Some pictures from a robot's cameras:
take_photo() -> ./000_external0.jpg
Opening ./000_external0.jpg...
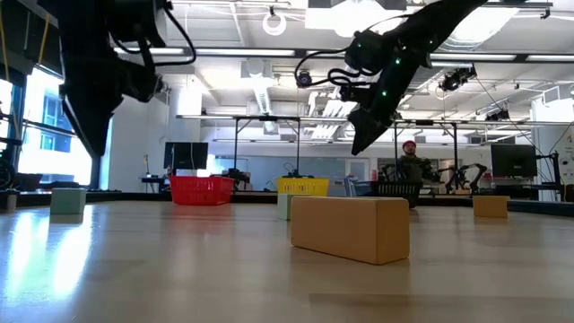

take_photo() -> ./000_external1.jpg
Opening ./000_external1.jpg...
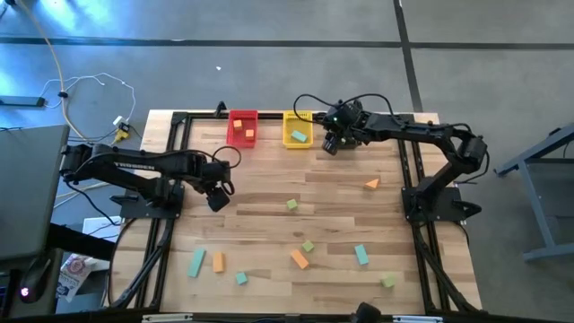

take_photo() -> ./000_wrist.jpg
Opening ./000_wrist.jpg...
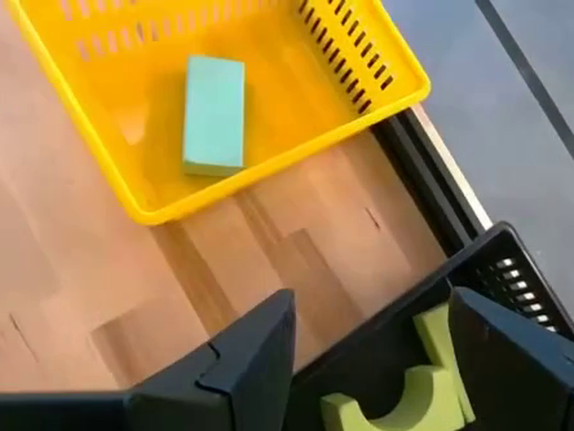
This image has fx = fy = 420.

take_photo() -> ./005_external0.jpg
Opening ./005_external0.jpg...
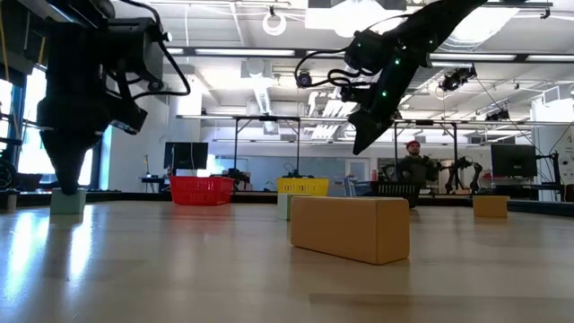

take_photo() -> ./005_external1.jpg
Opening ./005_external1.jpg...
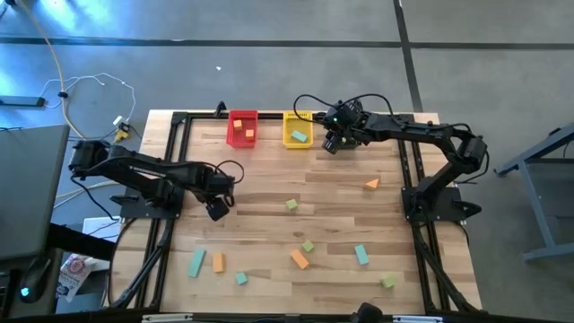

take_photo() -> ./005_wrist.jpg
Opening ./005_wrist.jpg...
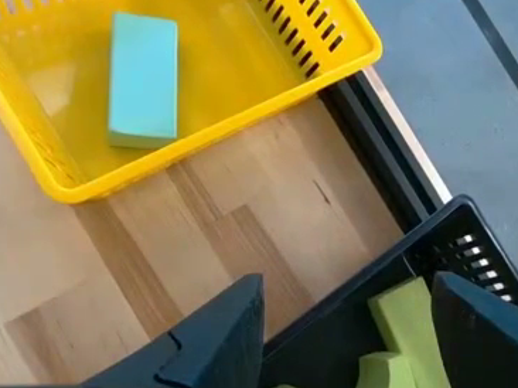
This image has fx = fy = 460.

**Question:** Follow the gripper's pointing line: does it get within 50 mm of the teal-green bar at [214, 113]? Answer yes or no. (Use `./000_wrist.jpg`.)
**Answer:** no

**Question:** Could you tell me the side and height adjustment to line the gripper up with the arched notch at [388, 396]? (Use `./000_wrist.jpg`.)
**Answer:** right 16 mm, down 104 mm

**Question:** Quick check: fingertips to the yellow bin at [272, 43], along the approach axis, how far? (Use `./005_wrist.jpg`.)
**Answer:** 176 mm

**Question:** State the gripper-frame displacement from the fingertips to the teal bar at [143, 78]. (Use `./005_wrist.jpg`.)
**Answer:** left 86 mm, up 40 mm, forward 119 mm

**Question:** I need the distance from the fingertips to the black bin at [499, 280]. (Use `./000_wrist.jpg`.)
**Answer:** 141 mm

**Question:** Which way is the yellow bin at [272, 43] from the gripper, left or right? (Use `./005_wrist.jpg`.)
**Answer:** left

